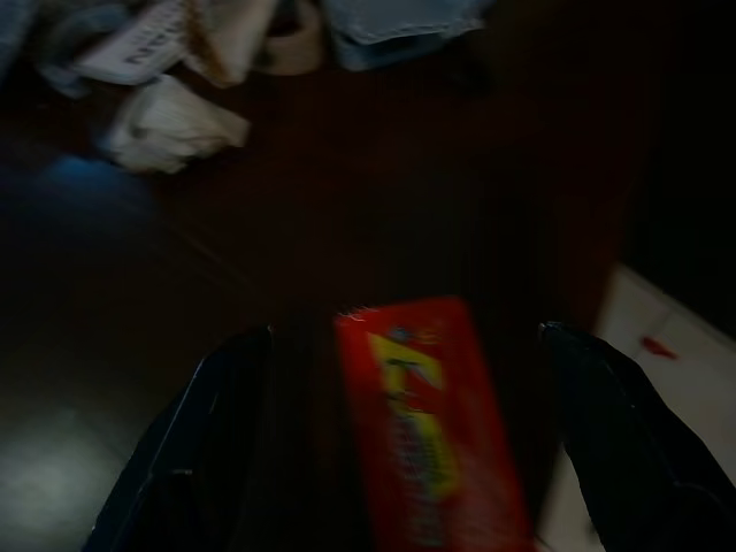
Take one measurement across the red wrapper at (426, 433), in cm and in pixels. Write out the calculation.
Actual size ≈ 3.2 cm
Edge pixels: (358, 447), (500, 419)
Size in the image = sqrt((500 - 358)^2 + (447 - 419)^2) = 145 px
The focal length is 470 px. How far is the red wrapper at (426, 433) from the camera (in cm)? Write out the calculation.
Depth = focal length * actual size / size in the image = 470 * 3.2 / 145 = 10.4 cm
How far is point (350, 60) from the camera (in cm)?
19.4
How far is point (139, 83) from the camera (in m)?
0.201
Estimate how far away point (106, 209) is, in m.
0.162
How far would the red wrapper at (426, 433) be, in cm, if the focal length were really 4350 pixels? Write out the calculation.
Depth = focal length * actual size / size in the image = 4350 * 3.2 / 145 = 96.0 cm
